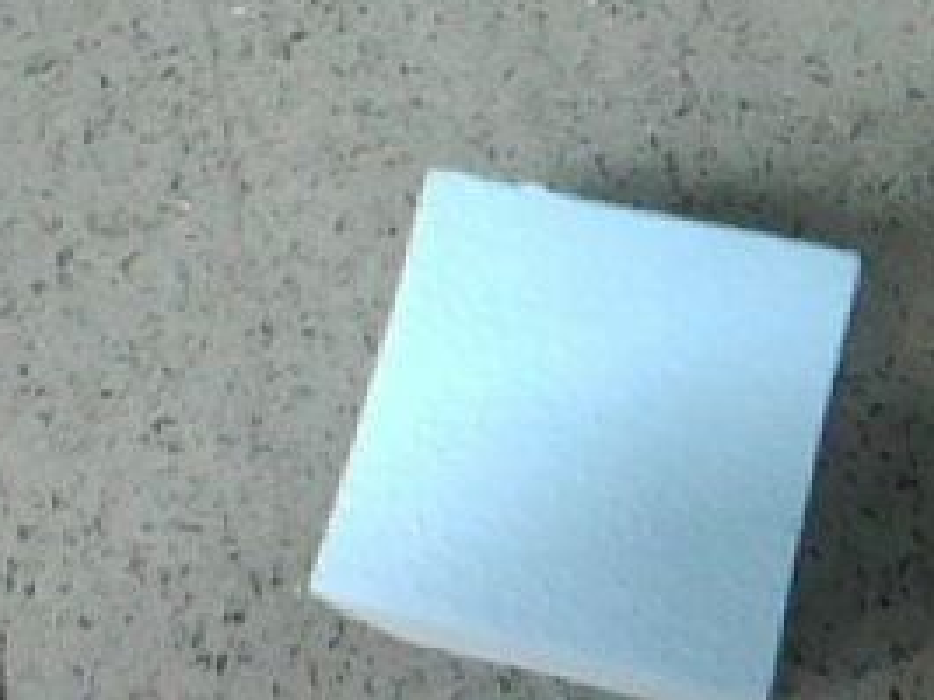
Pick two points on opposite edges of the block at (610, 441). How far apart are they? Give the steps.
True span ≈ 5.8 cm
Opposite edges: (372, 382), (806, 490)
Apparent span = √((806 - 372)² + (490 - 382)²) = 447 px
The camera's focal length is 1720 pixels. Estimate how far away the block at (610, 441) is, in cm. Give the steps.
Depth = focal length · true span / apparent span = 1720 · 5.8 / 447 = 22.3 cm
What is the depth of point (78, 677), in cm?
27.8
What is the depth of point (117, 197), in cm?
30.3
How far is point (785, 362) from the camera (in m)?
0.223
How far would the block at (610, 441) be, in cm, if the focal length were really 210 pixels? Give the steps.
Depth = focal length · true span / apparent span = 210 · 5.8 / 447 = 2.7 cm
